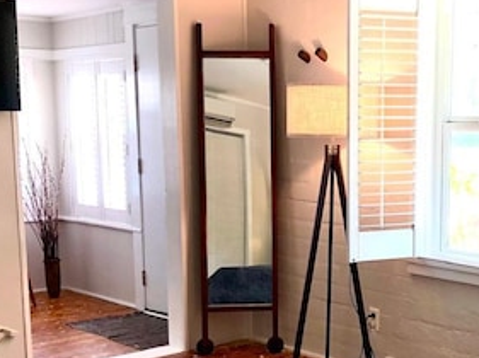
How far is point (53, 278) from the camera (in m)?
6.875
